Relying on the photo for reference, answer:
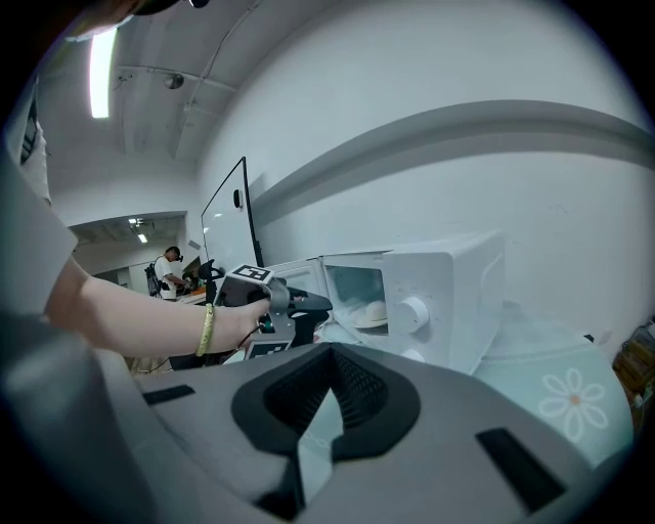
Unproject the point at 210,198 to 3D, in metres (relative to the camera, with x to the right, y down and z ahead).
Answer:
(-1.533, -0.826, 1.620)

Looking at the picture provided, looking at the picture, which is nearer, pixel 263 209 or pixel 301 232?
pixel 301 232

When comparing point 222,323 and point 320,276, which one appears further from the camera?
point 320,276

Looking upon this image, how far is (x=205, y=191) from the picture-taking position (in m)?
1.734

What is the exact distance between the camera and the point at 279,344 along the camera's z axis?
164 mm

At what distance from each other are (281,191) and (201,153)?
2352 millimetres

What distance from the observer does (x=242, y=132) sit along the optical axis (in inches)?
41.13

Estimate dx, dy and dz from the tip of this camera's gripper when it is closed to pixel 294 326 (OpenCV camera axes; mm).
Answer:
(-40, 33, 88)

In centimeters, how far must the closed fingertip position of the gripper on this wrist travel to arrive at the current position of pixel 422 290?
12.1

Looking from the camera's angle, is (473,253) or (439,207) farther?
(439,207)

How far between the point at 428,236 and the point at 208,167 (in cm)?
260.7

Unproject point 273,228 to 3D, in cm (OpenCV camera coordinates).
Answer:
(-44.7, -26.8, 118.5)

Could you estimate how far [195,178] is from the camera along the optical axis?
2.014 meters

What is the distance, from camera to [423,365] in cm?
6.8

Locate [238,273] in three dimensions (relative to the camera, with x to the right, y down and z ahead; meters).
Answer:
(-0.139, 0.018, 0.217)

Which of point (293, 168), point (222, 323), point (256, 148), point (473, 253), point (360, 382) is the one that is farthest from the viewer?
point (256, 148)

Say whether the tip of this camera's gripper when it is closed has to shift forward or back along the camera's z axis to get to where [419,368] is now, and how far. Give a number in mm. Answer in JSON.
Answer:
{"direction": "back", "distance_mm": 40}

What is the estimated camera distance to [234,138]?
1124 millimetres

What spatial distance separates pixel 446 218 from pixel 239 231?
1.170 meters

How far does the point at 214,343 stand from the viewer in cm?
14.9

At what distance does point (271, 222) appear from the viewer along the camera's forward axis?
1188 millimetres

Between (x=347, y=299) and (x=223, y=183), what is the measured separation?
1.274 m

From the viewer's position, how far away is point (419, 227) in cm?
64.4

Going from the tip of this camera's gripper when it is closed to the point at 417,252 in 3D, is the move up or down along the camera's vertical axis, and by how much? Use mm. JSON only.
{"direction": "up", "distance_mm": 64}

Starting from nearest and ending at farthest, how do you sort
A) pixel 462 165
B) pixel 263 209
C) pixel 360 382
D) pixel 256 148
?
pixel 360 382 → pixel 462 165 → pixel 256 148 → pixel 263 209

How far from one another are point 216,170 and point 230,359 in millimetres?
2014

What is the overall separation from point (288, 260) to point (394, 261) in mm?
1047
